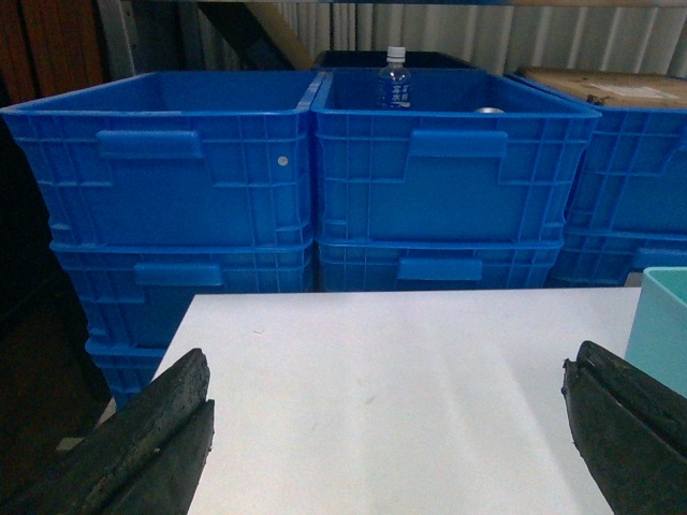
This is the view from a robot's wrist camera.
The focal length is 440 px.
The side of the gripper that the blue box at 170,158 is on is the left.
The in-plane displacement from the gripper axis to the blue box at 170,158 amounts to 20 centimetres left and 6 centimetres down.
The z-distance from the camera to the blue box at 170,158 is 46 centimetres.
